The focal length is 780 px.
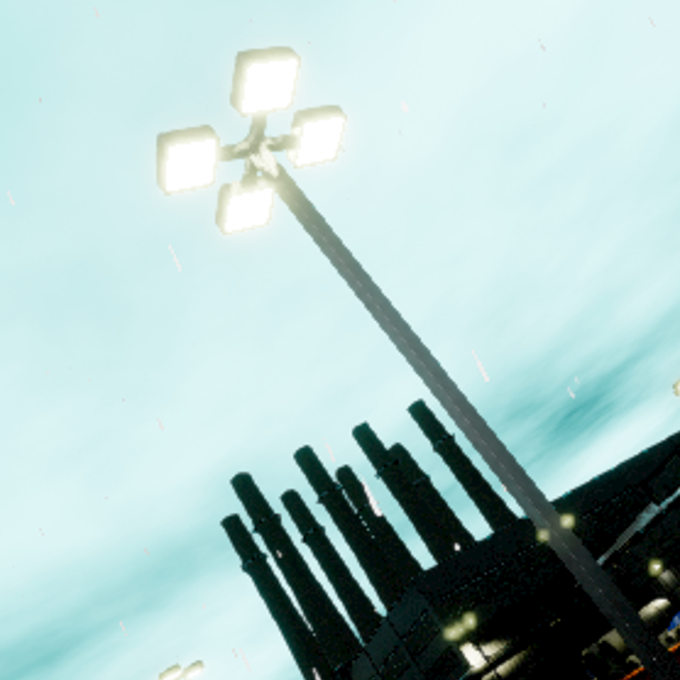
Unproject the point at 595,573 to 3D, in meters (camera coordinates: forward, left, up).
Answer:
(6.71, -2.27, -2.08)

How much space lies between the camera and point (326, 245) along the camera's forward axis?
8809 millimetres

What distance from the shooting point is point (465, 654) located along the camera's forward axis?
55.9m

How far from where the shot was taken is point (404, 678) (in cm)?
6556

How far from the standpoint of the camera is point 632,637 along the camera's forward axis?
6.43m

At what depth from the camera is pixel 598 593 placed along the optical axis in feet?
21.8

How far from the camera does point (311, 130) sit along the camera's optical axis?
391 inches

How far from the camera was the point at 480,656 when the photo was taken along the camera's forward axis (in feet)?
184

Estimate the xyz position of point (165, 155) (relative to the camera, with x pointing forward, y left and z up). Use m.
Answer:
(8.94, 1.92, 2.01)

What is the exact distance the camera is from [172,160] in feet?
29.7

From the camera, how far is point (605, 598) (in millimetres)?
6581
